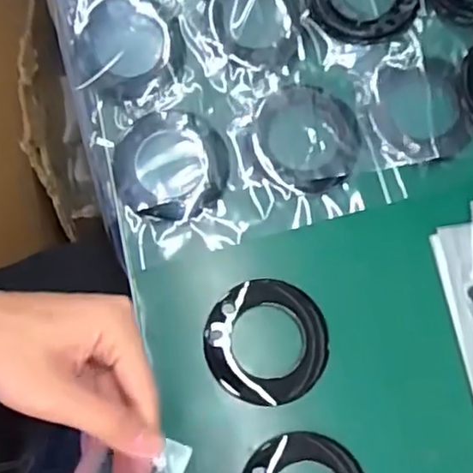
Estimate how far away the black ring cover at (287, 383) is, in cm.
40.1
